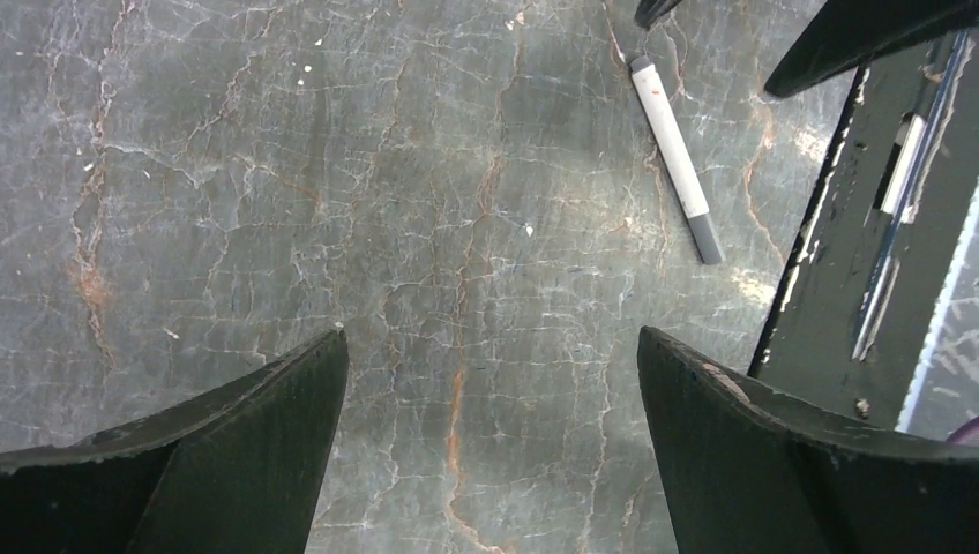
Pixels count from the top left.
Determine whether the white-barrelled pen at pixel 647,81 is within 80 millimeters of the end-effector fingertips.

no

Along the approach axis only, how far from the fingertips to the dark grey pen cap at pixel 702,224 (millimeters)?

approx. 124 millimeters

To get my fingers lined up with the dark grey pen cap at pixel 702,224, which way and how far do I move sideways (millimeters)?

right by 121 millimeters

